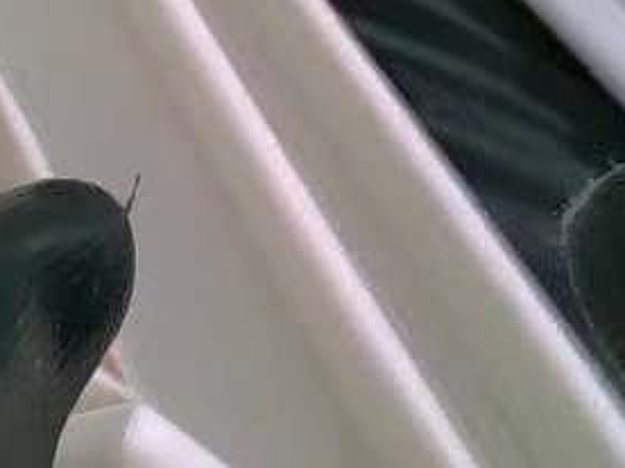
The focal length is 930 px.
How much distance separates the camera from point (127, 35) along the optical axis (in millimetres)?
322

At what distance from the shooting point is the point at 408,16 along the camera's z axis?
0.44 meters

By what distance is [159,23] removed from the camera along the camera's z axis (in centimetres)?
32.9

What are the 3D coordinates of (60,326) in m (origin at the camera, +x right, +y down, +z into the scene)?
(-0.023, 0.008, 0.083)

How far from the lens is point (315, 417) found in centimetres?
24.1

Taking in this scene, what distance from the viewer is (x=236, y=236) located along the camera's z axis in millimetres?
273

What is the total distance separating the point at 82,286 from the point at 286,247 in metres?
0.19

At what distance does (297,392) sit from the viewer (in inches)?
9.62

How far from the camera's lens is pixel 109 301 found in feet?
0.31

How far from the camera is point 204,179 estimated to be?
0.28 meters

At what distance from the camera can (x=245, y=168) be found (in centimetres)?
29.1

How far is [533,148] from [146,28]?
0.565ft

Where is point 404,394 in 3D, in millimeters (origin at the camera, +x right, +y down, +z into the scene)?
(24, 42, 246)

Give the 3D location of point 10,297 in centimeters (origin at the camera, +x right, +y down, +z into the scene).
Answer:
(-2.4, 0.5, 7.4)
